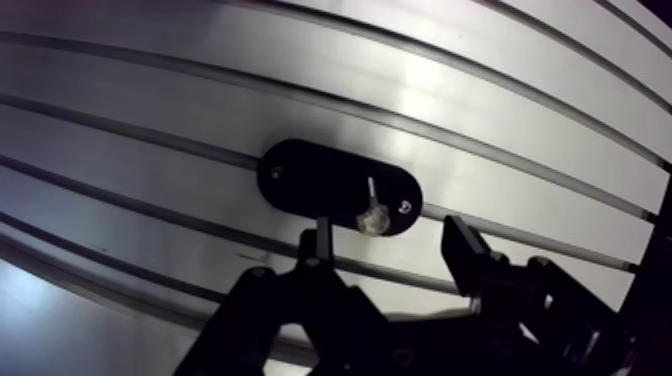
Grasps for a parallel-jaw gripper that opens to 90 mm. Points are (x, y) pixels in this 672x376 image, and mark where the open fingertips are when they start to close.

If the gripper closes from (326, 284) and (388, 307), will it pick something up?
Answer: No

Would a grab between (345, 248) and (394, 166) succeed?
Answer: Yes

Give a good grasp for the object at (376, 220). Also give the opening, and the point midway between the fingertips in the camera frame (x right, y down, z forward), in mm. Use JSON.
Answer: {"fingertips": [[336, 222], [394, 190]], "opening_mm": 39, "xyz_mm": [25, 9, 224]}

